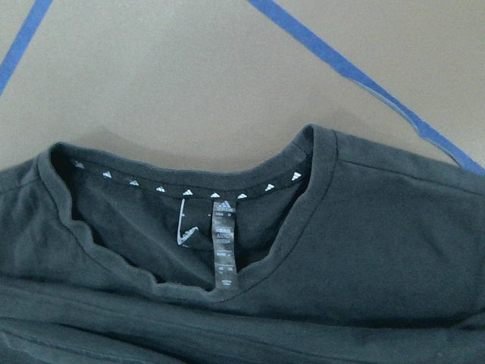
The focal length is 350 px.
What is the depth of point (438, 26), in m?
0.221
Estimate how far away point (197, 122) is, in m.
0.245
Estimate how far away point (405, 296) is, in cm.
23.7
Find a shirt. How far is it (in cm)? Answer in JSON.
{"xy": [336, 252], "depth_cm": 23.4}
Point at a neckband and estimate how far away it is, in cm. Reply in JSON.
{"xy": [314, 143], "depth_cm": 21.9}
